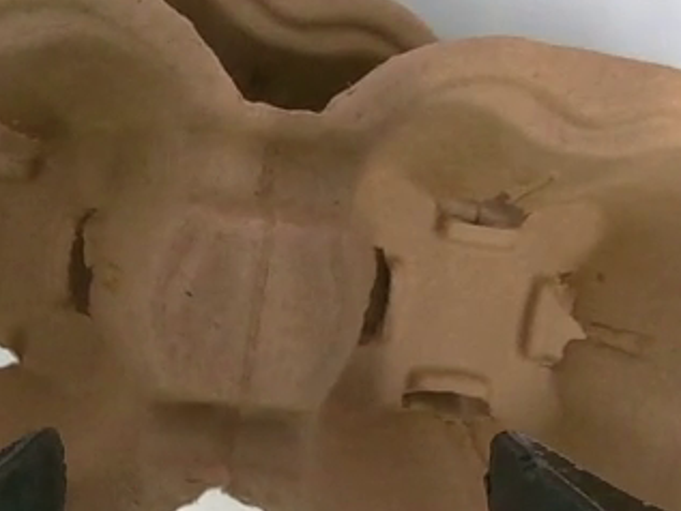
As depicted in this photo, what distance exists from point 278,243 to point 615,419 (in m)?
0.092

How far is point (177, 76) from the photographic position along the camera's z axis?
0.138 metres

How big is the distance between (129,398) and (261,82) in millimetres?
86

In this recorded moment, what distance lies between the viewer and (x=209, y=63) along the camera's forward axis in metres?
0.139

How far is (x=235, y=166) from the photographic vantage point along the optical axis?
142 millimetres

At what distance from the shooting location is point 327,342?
0.148 metres

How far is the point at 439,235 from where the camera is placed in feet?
0.649

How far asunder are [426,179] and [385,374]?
1.86 inches

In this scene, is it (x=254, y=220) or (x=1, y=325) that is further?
(x=1, y=325)

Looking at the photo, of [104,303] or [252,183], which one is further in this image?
[104,303]

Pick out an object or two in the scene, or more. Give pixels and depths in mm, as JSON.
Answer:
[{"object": "far-edge carrier", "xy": [230, 263], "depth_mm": 142}]

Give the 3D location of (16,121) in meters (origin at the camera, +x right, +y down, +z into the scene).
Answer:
(-0.064, -0.026, 0.165)

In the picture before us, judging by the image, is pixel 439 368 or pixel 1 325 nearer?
pixel 1 325

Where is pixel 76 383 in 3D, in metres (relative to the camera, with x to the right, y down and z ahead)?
(-0.055, 0.027, 0.171)

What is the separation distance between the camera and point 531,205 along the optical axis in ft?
0.639

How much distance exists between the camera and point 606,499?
4.28 inches

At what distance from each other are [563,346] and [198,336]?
9.7cm

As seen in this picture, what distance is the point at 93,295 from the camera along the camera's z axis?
17.4 centimetres
